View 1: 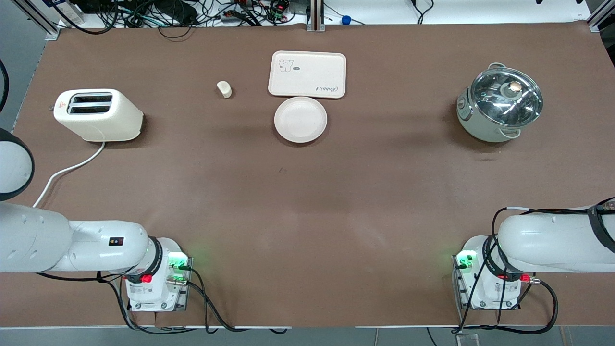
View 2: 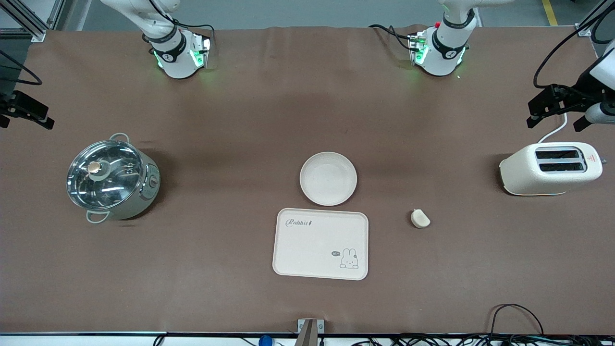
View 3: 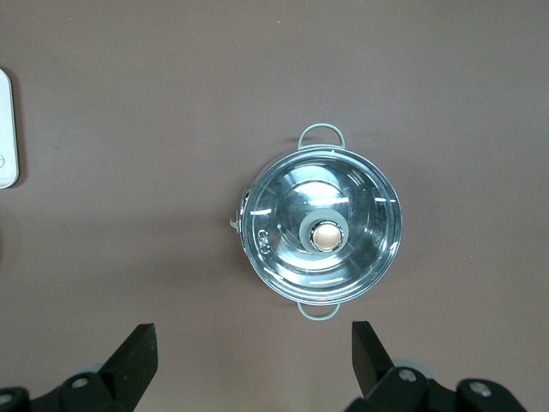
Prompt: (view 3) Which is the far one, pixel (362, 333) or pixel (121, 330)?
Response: Pixel (121, 330).

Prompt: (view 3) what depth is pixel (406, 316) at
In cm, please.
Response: 66.3 cm.

